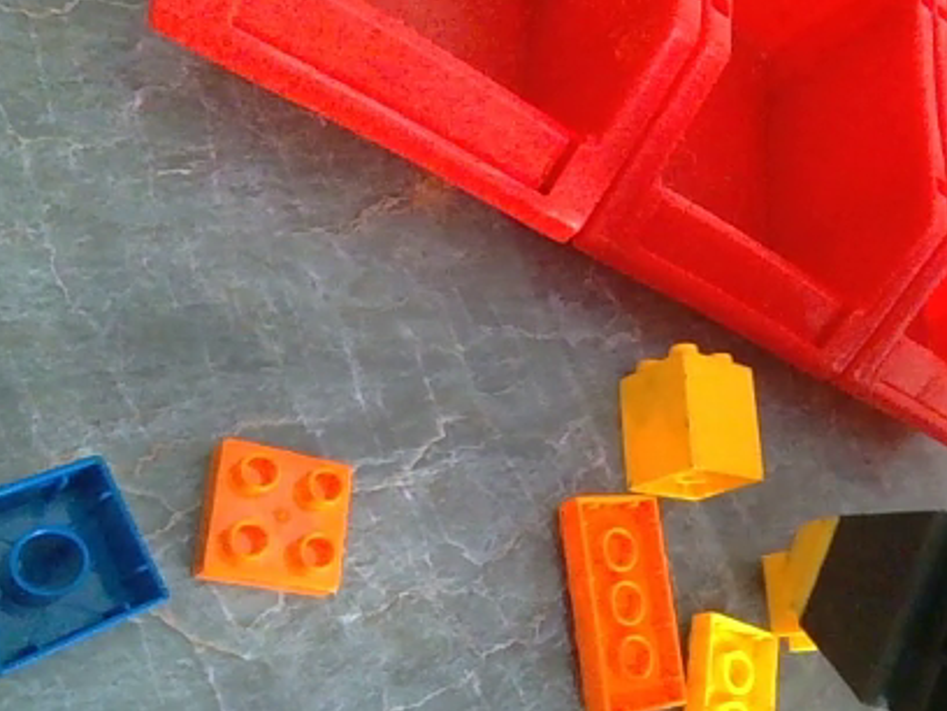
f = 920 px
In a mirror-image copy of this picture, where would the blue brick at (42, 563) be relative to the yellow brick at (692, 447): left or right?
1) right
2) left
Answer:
1
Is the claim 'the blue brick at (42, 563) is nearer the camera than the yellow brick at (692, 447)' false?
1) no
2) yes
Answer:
1
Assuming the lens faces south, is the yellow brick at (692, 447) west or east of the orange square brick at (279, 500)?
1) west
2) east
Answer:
1
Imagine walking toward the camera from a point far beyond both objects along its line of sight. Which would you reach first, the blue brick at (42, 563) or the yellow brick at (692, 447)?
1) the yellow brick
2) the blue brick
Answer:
1
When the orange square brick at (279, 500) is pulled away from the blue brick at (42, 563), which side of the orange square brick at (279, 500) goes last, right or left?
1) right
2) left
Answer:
2
